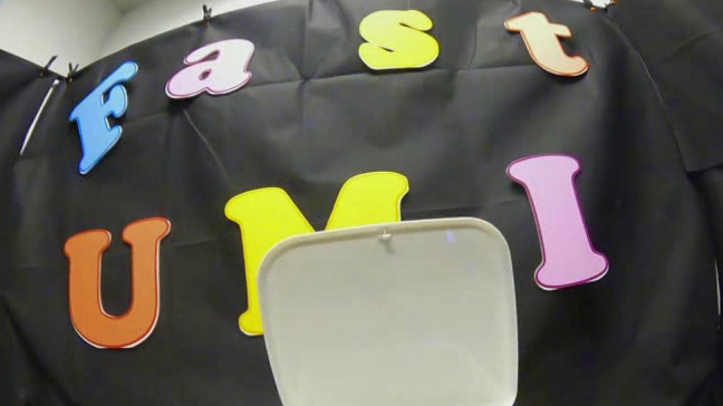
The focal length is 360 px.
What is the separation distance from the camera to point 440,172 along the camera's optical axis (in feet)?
2.341

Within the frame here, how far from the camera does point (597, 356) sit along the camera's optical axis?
1.645 feet

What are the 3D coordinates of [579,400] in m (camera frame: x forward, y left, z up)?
(0.476, -0.406, -0.408)

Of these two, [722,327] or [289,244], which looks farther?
[722,327]

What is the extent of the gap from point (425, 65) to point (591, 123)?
16.34 inches

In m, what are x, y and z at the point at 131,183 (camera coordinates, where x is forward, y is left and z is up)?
(0.661, 0.500, 0.078)

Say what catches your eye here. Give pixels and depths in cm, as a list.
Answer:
- raised lid (391, 335): 23.1 cm

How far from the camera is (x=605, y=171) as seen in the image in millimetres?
619

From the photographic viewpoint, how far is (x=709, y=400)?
35.3 cm

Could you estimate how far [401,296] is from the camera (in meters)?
0.236

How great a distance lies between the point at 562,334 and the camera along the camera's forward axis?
0.548 metres

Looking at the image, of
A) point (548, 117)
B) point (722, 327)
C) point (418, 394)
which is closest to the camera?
point (418, 394)

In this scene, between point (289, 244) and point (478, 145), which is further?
point (478, 145)

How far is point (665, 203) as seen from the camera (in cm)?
53.6

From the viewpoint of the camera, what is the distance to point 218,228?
0.634 meters

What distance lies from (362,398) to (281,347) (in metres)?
0.073

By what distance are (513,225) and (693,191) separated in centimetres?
42.3

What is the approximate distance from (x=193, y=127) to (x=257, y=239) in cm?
33.8
